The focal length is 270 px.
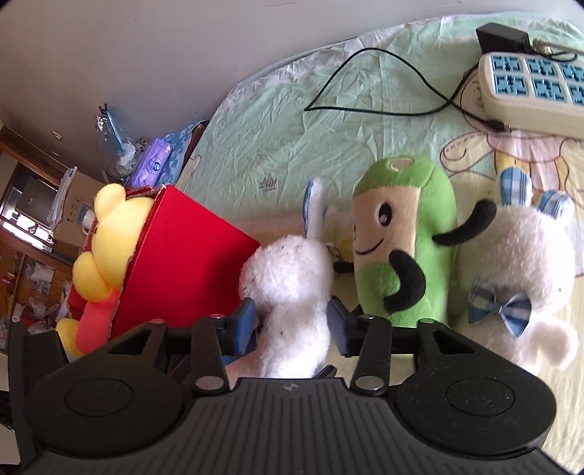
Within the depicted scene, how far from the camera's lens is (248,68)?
0.53m

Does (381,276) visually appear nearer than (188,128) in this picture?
Yes

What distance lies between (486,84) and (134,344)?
0.991ft

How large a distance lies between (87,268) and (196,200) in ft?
0.88

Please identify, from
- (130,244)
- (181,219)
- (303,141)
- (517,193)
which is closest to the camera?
(517,193)

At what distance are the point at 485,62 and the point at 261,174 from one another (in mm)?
307

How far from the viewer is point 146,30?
0.44 meters

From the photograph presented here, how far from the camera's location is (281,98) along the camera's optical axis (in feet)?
1.38

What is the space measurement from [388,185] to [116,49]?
82.0cm

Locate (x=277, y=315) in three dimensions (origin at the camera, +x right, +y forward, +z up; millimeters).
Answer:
(-8, 143, -43)

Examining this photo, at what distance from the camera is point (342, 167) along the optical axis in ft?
0.91

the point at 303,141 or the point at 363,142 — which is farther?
the point at 303,141

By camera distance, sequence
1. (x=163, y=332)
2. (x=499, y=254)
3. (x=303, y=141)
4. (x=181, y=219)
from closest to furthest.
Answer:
(x=163, y=332), (x=499, y=254), (x=181, y=219), (x=303, y=141)

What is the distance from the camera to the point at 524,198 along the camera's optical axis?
135 mm

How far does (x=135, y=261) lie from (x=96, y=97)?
3.290ft

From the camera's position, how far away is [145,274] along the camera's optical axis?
194 millimetres

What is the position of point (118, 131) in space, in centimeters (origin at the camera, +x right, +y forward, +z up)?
(-66.2, 82.5, 40.0)

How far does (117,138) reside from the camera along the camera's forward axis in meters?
0.83

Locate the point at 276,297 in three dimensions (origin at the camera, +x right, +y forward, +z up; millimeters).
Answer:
(-9, 147, -34)

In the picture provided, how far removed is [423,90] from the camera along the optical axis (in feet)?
0.83

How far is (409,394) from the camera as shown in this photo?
0.163ft

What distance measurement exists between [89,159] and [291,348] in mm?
1967
